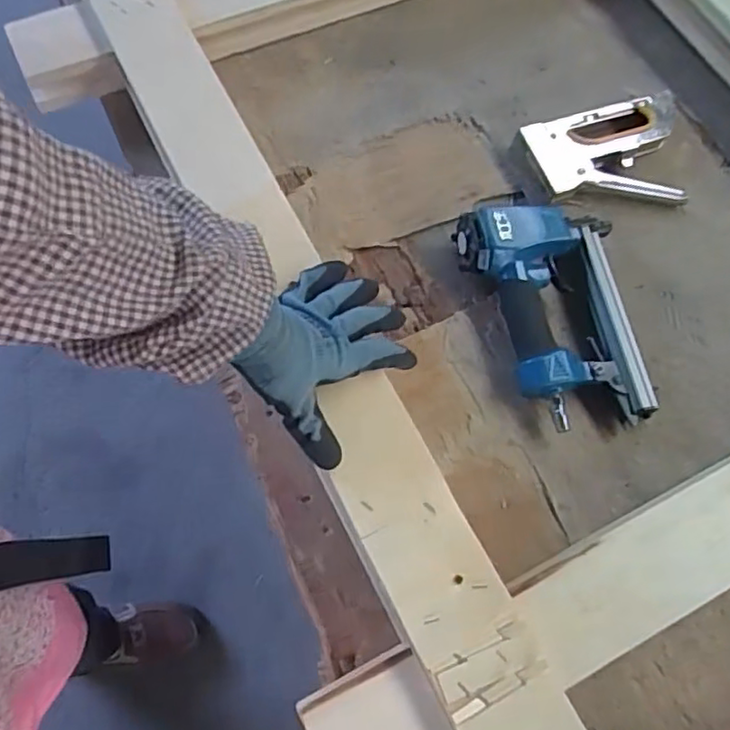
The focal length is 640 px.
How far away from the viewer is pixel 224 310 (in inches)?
13.03

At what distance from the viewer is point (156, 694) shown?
96.4 cm

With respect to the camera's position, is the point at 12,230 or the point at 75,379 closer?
the point at 12,230

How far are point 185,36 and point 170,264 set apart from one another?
14.41 inches

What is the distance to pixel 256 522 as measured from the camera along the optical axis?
1.091 m

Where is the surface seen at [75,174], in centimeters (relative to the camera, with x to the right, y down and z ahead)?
(-11.7, -7.7, 25.6)

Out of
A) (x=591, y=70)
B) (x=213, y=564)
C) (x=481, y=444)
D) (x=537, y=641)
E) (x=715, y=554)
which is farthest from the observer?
(x=213, y=564)

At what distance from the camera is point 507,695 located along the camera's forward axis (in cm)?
39.6

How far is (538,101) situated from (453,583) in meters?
0.497

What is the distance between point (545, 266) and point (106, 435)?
0.865 metres

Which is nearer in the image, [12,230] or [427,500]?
[12,230]

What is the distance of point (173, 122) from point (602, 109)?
0.420m

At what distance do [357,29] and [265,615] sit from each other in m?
0.853

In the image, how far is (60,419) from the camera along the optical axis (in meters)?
1.120

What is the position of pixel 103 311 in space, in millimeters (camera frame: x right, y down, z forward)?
(-118, -24, 287)

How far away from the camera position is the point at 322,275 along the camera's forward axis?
0.485m

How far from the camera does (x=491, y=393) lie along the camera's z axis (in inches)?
21.39

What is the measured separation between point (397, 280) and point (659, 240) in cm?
25.6

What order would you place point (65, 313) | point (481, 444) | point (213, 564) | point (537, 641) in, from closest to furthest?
1. point (65, 313)
2. point (537, 641)
3. point (481, 444)
4. point (213, 564)

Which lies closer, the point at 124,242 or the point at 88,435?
the point at 124,242

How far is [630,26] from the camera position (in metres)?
0.723

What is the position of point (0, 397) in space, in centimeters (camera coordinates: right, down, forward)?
(-63.3, 5.6, 110.3)

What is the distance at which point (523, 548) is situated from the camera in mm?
492
